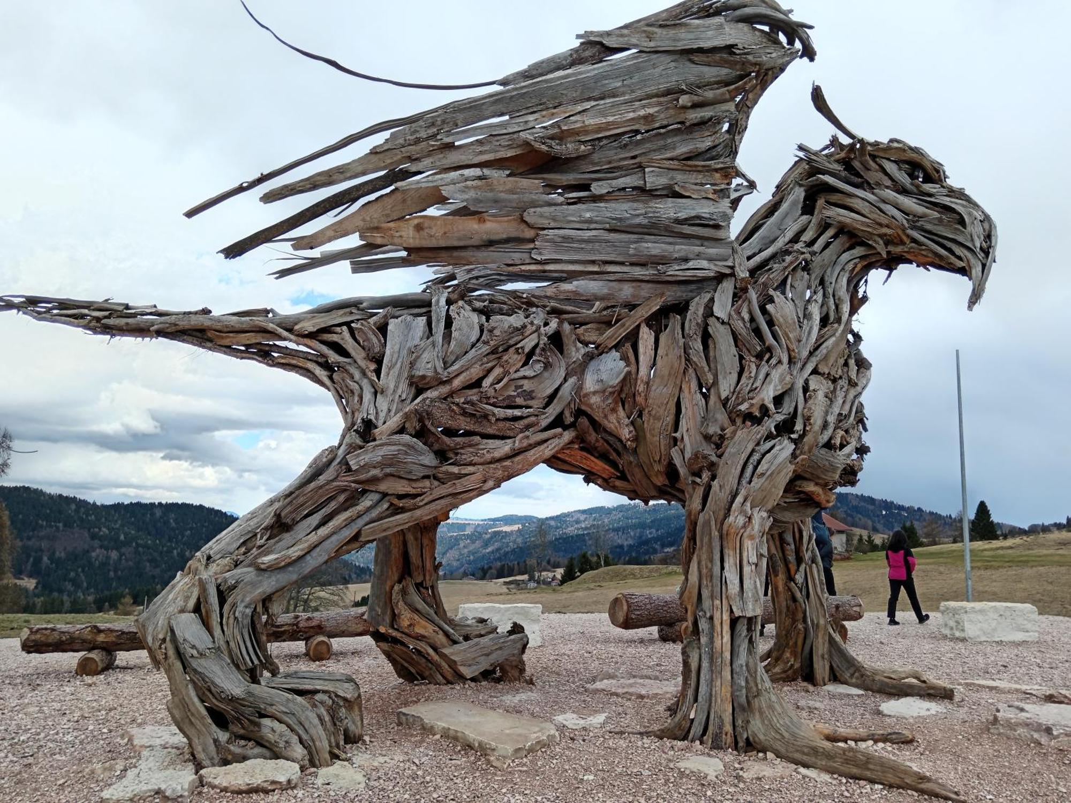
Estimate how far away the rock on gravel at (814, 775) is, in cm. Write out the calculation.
Edge pixels: (796, 770), (836, 781)
Actual span: about 28.1 cm
Apparent span = sqrt((836 - 796)^2 + (781 - 770)^2) = 41 px
Focal length: about 800 px
Depth = focal length * actual span / apparent span = 800 * 28.1 / 41 = 548.3 cm
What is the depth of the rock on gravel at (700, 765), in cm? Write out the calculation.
Edge pixels: (678, 760), (723, 771)
Actual span: about 31.7 cm
Apparent span = sqrt((723 - 678)^2 + (771 - 760)^2) = 46 px
Depth = focal length * actual span / apparent span = 800 * 31.7 / 46 = 551.3 cm
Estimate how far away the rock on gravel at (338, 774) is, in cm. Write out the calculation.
Edge pixels: (316, 774), (366, 779)
Actual span: about 31.0 cm
Apparent span = sqrt((366 - 316)^2 + (779 - 774)^2) = 50 px
Depth = focal length * actual span / apparent span = 800 * 31.0 / 50 = 496.0 cm
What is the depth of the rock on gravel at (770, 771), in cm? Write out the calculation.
Edge pixels: (740, 771), (793, 769)
Actual span: about 36.5 cm
Apparent span = sqrt((793 - 740)^2 + (771 - 769)^2) = 53 px
Depth = focal length * actual span / apparent span = 800 * 36.5 / 53 = 550.9 cm
